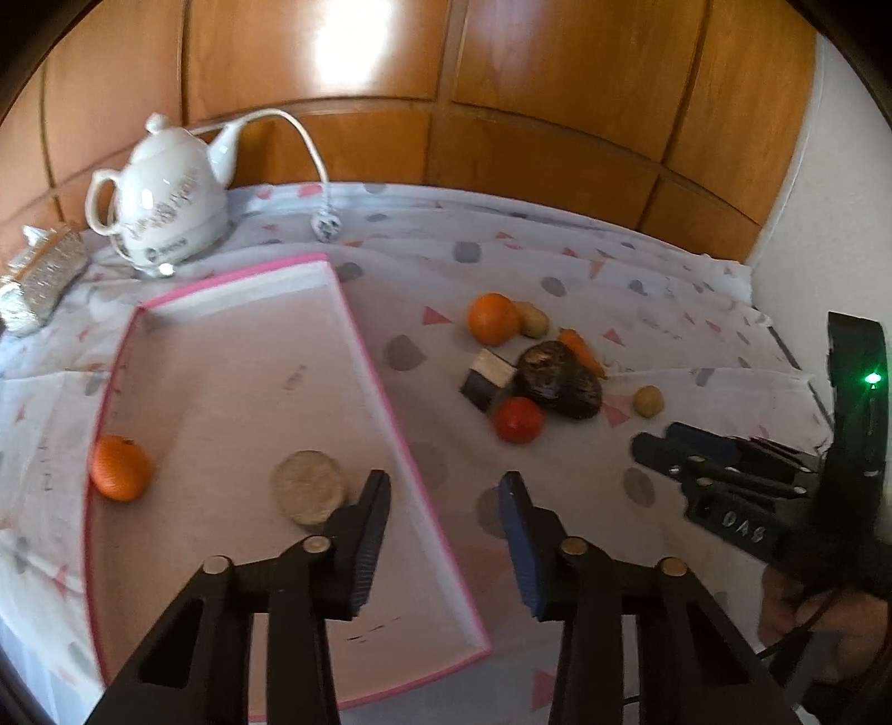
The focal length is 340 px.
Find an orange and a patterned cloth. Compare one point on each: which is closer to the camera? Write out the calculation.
Orange: pixel (494, 318), depth ≈ 24.8 cm
Patterned cloth: pixel (670, 318), depth ≈ 36.3 cm
Compare the depths: 24.8 < 36.3
Answer: orange
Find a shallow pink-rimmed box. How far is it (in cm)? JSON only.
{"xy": [246, 368], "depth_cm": 21.0}
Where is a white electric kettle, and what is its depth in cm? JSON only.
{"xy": [187, 207], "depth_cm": 25.6}
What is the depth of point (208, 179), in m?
0.26
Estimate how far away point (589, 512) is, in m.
0.18
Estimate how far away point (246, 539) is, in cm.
14.1
